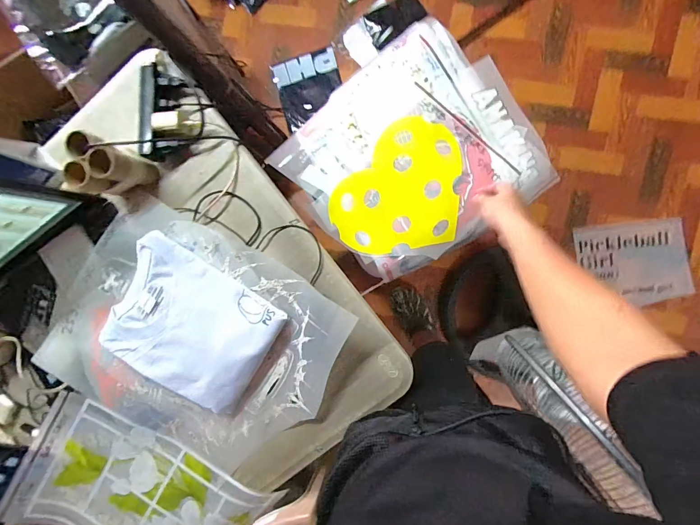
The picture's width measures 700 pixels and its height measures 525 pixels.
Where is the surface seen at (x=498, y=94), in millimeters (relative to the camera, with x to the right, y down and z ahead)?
(276, -313, 659)

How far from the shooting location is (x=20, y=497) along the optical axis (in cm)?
62.5

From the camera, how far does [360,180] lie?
2.283 ft

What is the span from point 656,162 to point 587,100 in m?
0.322

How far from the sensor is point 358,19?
1309 millimetres

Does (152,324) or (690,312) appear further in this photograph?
(690,312)

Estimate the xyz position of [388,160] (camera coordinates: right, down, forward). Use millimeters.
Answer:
(75, -198, 687)

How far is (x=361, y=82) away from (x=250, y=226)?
1.187 feet

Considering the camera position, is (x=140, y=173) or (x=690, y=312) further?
(x=690, y=312)

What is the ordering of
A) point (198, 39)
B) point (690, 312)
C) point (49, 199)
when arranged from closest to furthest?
point (49, 199) < point (198, 39) < point (690, 312)

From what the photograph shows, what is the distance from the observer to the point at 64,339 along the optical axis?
2.104 feet

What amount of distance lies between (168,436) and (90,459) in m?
0.143

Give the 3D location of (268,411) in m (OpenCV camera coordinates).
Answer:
(-0.141, 0.259, 0.615)

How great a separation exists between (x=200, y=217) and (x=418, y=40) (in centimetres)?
51.9

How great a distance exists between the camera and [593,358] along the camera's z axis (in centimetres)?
30.3

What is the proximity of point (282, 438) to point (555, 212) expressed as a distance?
1.237 m

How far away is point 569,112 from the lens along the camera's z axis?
4.316 feet

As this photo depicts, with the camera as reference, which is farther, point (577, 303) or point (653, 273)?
point (653, 273)

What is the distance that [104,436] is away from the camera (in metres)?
0.647

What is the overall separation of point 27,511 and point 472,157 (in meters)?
1.043

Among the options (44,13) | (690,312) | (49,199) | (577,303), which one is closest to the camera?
(577,303)

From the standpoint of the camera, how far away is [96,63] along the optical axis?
0.683 metres

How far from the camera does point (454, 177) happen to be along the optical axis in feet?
2.200
